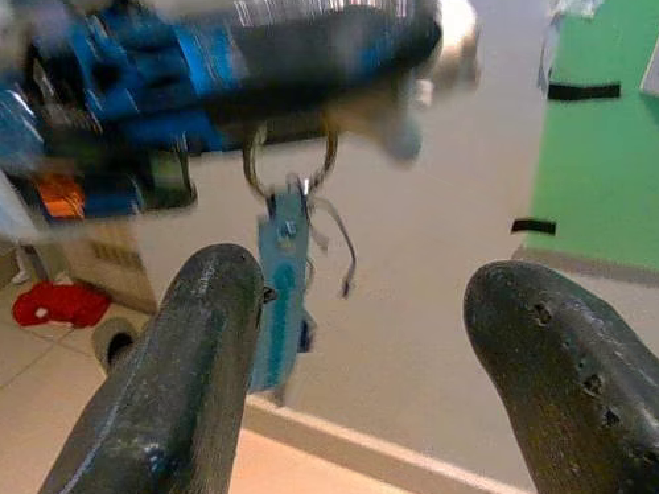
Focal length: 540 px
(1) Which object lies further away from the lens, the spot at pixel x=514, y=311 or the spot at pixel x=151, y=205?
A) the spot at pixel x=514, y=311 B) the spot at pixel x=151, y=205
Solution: B
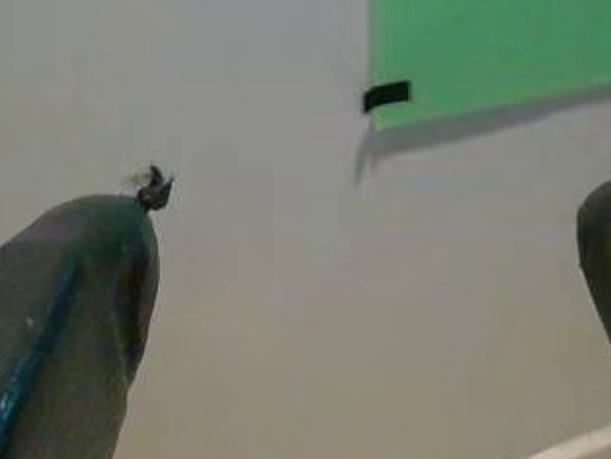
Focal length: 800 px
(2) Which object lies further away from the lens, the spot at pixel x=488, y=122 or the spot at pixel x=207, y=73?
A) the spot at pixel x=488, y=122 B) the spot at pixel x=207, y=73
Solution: A
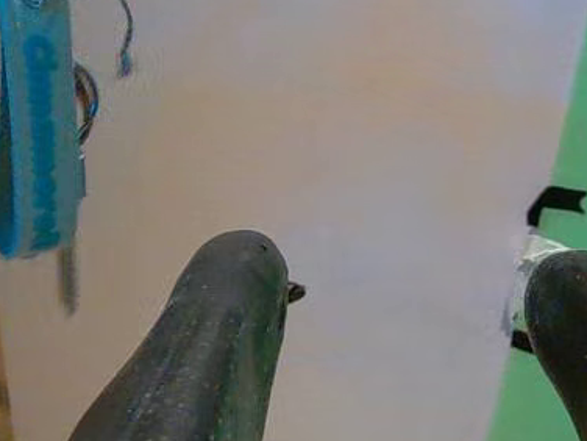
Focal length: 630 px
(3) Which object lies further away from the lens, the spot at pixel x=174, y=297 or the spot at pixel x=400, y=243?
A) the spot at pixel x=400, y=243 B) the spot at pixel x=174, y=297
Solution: A
